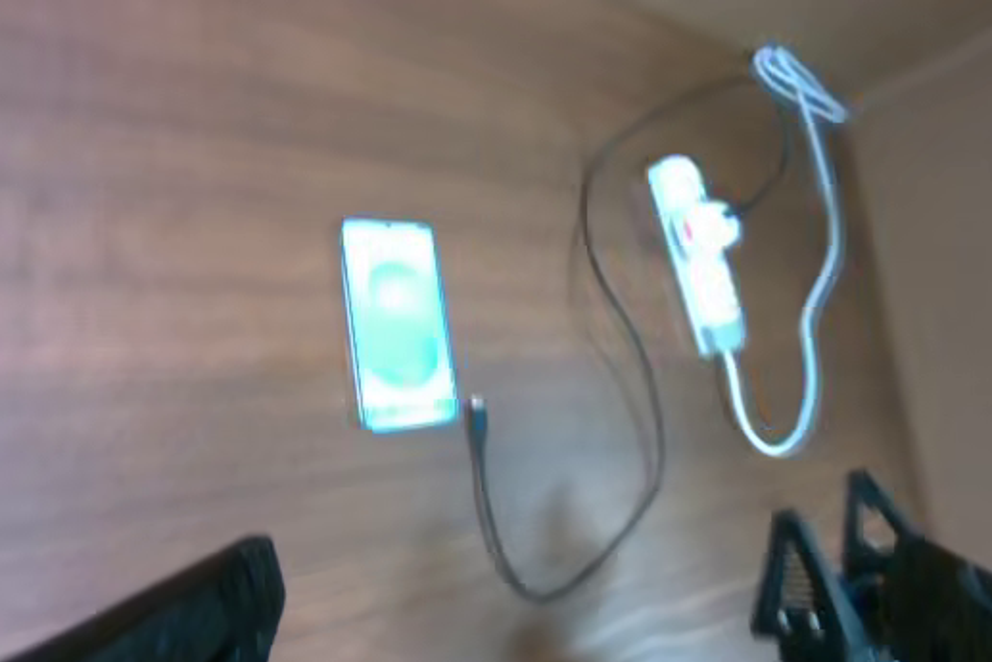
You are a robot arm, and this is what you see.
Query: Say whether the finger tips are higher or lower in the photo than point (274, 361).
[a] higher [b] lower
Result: b
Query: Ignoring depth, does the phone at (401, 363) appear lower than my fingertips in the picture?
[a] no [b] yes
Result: a
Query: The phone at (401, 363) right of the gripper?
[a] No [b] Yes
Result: a
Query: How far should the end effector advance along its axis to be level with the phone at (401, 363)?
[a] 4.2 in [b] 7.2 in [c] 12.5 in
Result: c
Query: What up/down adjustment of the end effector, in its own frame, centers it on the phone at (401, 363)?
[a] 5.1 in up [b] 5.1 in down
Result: b
